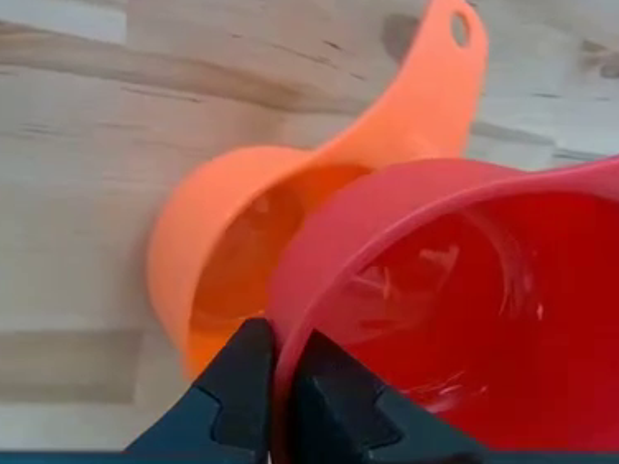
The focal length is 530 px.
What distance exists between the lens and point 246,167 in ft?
0.538

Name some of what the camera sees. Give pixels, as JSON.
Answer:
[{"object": "orange cup", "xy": [226, 255]}]

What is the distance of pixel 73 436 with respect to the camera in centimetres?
18.3

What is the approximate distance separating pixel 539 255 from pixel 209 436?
99mm

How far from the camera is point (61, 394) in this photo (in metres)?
0.176

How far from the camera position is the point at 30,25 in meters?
0.141

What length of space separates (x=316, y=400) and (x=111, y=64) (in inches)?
4.94

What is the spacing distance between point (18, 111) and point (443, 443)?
0.467 ft

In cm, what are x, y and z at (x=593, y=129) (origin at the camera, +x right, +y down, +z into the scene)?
(13.9, -5.1, 28.9)

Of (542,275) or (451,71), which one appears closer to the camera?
(542,275)

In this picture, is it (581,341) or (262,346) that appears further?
(581,341)

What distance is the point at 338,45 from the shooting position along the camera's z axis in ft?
0.643

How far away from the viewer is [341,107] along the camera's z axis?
0.672ft

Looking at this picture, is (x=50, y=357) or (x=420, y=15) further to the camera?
(x=420, y=15)

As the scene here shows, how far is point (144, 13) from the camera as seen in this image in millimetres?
157

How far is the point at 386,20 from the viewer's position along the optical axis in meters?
0.204

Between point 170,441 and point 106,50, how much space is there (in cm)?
13.2

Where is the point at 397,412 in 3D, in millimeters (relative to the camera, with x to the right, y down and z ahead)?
(11, 23, 69)
